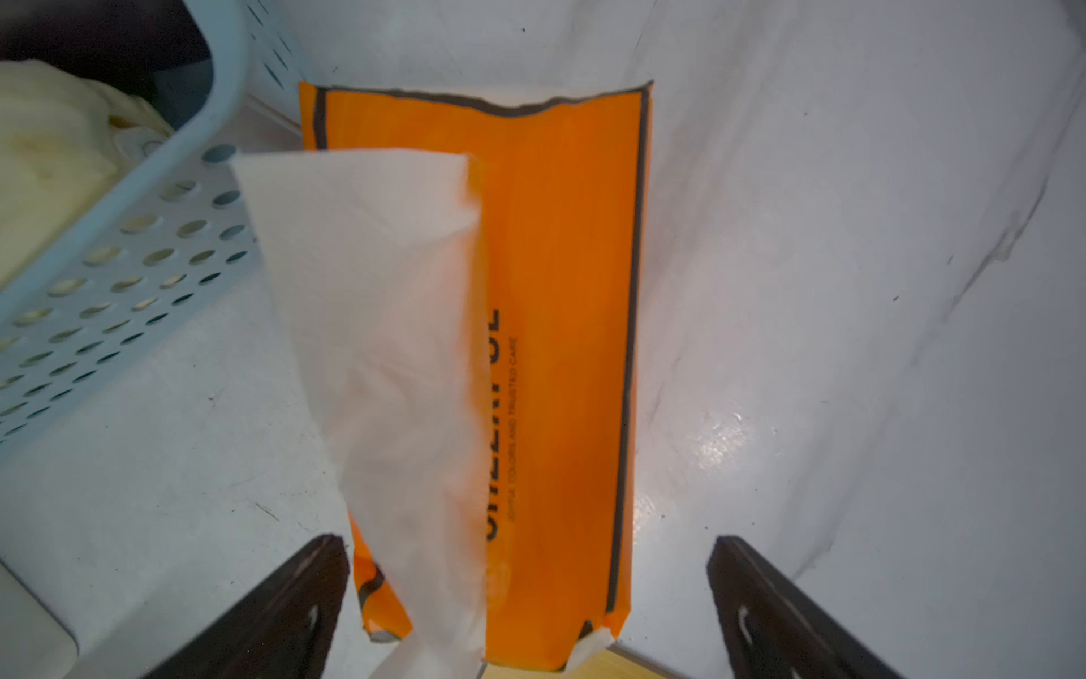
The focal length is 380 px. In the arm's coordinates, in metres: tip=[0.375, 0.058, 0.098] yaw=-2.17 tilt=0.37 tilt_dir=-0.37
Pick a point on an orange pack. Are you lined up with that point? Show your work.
Orange pack: at (565, 283)
Going straight down, the gripper lands at: (546, 438)
Gap right in the picture ~ 0.007 m
Gap up in the picture ~ 0.064 m
Picture right, in the arm's axes = (cos(yaw), sin(yaw)) = (cos(-2.17), sin(-2.17)) = (-0.564, -0.826)
Picture up, in the arm's axes = (-sin(yaw), cos(yaw)) = (0.826, -0.564)
Move = gap right * picture right + gap up * picture up = 0.007 * (-0.564, -0.826) + 0.064 * (0.826, -0.564) = (0.049, -0.042) m
Target = tip + move = (0.375, 0.058) + (0.049, -0.042) = (0.424, 0.016) m
Length of the move = sqrt(0.049**2 + (-0.042)**2) = 0.065 m
Lined up (within 0.02 m)? 0.065 >= 0.02, so no
